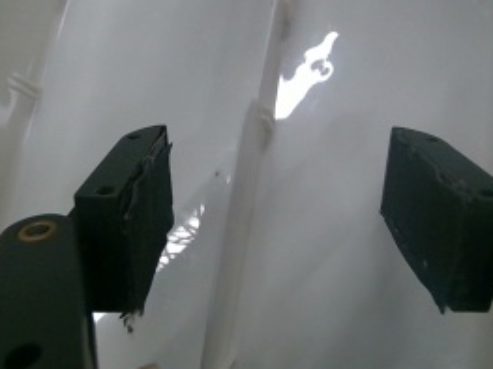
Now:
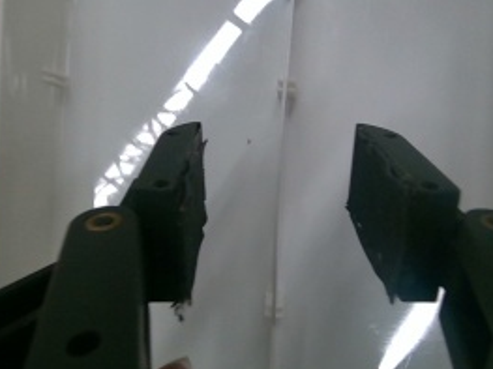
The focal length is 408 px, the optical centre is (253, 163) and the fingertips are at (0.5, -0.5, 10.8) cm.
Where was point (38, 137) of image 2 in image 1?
out of view
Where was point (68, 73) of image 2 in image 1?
[42, 86]
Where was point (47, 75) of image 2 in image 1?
[19, 84]
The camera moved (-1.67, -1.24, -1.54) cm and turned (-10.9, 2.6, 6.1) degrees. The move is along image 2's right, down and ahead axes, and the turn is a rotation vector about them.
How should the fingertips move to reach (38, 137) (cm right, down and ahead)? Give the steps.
Match in image 1: out of view, so can't triangulate
Estimated depth ≈ 13.5 cm
Right of the camera = (x - centre x) * depth / focal length = (38 - 253) * 13.5 / 408 = -7.1 cm
Down from the camera = (y - centre y) * depth / focal length = (137 - 163) * 13.5 / 408 = -0.9 cm
From the fingertips = (right, down, depth) - fingertips = (-7.1, -0.9, 13.5) - (0.5, -0.5, 10.8) = (-7.6, -0.4, 2.7) cm
Between the fingers? no
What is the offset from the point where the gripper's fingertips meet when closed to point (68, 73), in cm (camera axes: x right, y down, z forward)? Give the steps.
Match in image 1: (42, 86)
Lens distortion: small
Corrected for the turn = (42, 86) rotated by (10.9, -2.6, -6.1) degrees = (-6, 25)
Parallax in x = -6 - 68 = -74 px
Pixels from centre = -6 - 253 = -259 px
Depth = (focal length * move right - pixels from centre * move ahead) / parallax = (408 * (-1.67) - (-259) * (-1.54)) / (-74) = (-681.36 - 398.86) / (-74) = -1080.22 / (-74) = 14.6 cm
Right of the camera = (x - centre x) * depth / focal length = (68 - 253) * 14.6 / 408 = -6.6 cm
Down from the camera = (y - centre y) * depth / focal length = (73 - 163) * 14.6 / 408 = -3.2 cm
From the fingertips = (right, down, depth) - fingertips = (-6.6, -3.2, 14.6) - (0.5, -0.5, 10.8) = (-7.1, -2.7, 3.8) cm
Between the fingers? no
